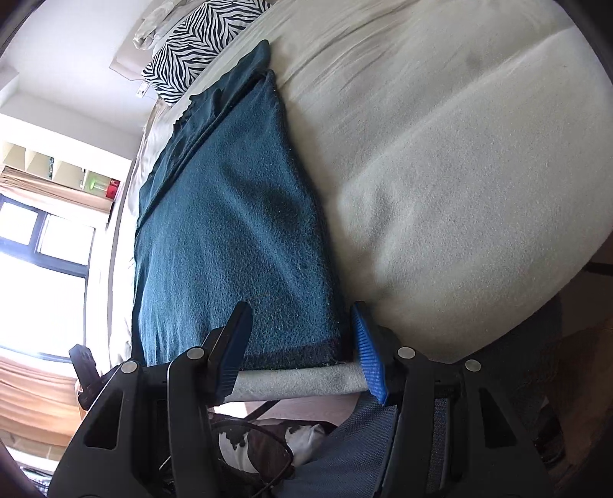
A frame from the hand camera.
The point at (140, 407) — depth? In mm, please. 49 millimetres
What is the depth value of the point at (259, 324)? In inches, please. 6.3 inches
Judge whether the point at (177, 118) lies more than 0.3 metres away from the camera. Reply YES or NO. YES
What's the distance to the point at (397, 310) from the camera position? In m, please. 0.112 metres
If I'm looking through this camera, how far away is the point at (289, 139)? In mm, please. 198 millimetres
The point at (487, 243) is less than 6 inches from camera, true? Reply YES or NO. YES
